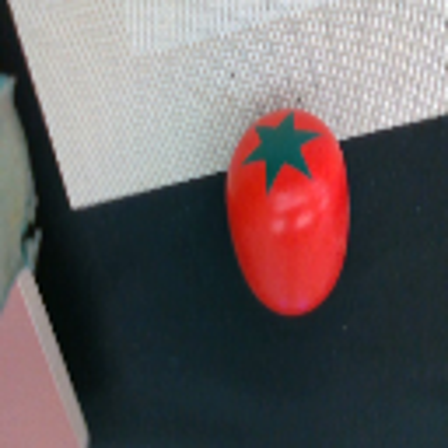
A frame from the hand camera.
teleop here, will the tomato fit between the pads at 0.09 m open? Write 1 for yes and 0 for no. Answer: 1
